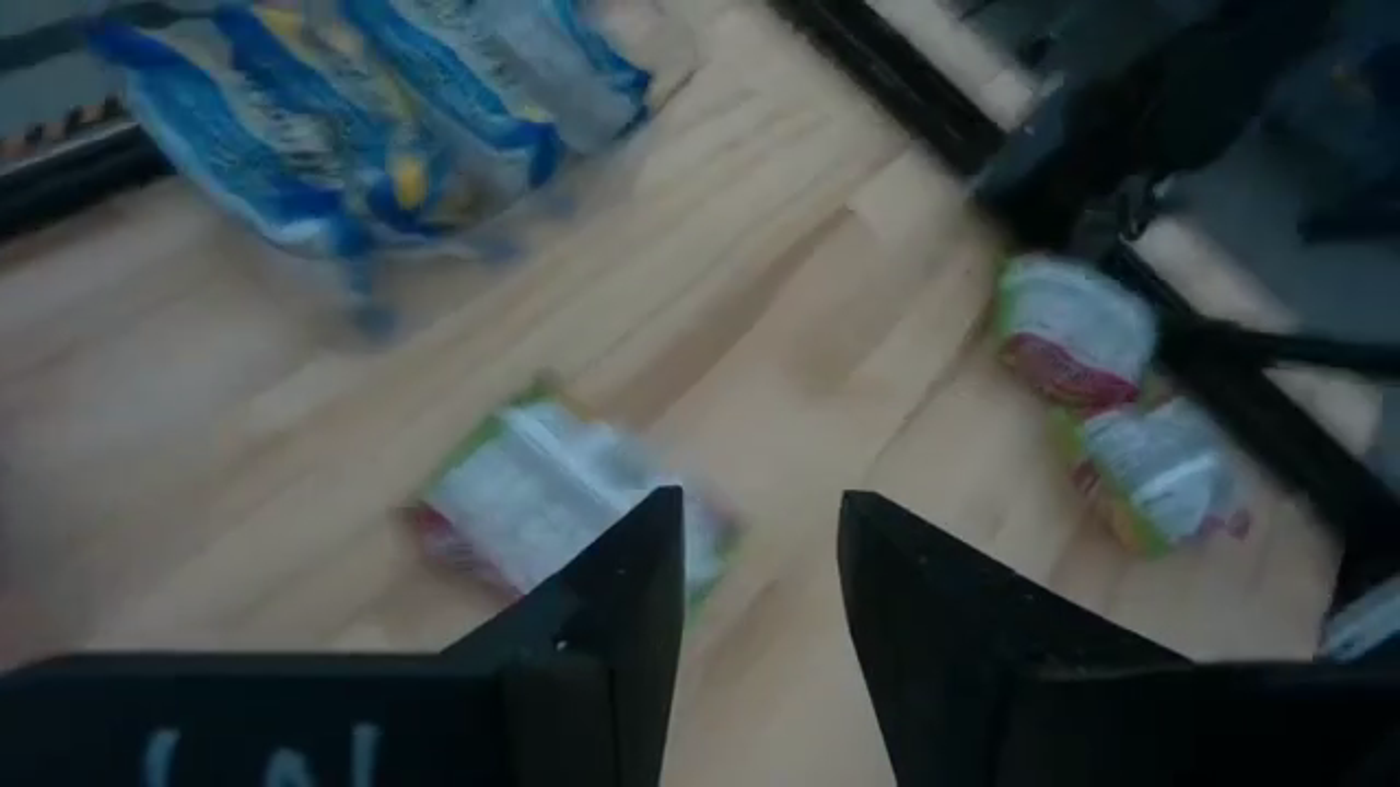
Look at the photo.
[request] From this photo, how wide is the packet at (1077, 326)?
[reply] around 11.7 centimetres
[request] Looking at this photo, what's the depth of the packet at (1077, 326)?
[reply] around 51.1 centimetres
